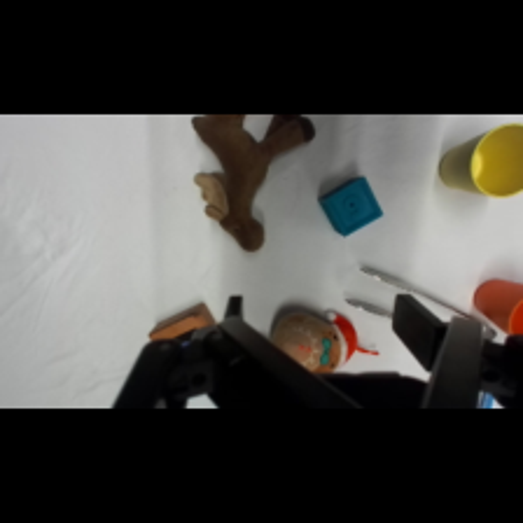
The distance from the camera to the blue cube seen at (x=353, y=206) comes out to 36.3 cm.
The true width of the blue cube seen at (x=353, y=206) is 6.0 cm.
